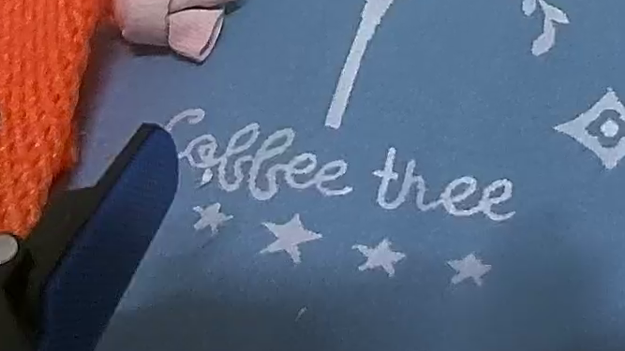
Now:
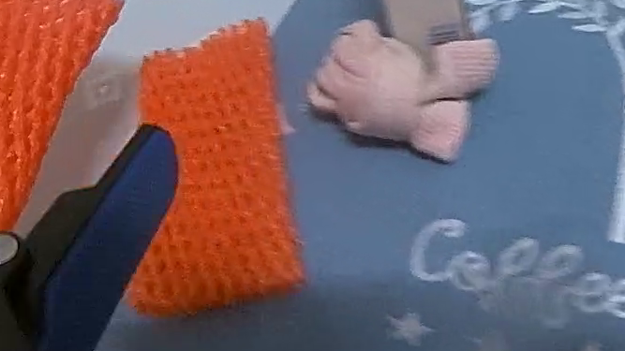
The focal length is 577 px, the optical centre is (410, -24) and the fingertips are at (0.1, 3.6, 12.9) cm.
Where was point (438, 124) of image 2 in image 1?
[188, 28]
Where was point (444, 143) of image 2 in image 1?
[195, 45]
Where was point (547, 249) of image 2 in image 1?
[268, 132]
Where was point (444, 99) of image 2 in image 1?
[195, 7]
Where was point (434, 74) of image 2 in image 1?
out of view
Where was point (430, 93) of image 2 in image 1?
[180, 1]
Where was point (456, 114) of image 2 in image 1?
[207, 20]
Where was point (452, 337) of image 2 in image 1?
[181, 207]
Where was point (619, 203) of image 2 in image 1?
[338, 93]
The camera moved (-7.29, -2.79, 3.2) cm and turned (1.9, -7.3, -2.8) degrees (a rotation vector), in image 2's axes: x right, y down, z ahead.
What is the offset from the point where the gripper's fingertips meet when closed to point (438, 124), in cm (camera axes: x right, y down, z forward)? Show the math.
In image 1: (188, 28)
Lens distortion: too large to triangulate
Estimated depth: about 20.1 cm
Right of the camera = (x - centre x) * depth / focal length = (438 - 410) * 20.1 / 577 = 1.0 cm
Down from the camera = (y - centre y) * depth / focal length = (124 - (-24)) * 20.1 / 577 = 5.2 cm
From the fingertips = (right, down, depth) - fingertips = (1.0, 5.2, 20.1) - (0.1, 3.6, 12.9) = (0.9, 1.6, 7.2) cm
Would the fingertips close on that exact spot? no
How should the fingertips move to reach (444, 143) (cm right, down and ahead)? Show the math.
In image 1: (195, 45)
Lens distortion: too large to triangulate
Estimated depth: about 20.0 cm
Right of the camera: about 1.2 cm
Down from the camera: about 6.0 cm
From the fingertips = (right, down, depth) - fingertips = (1.2, 6.0, 20.0) - (0.1, 3.6, 12.9) = (1.1, 2.4, 7.1) cm
Would the fingertips close on that exact spot? no
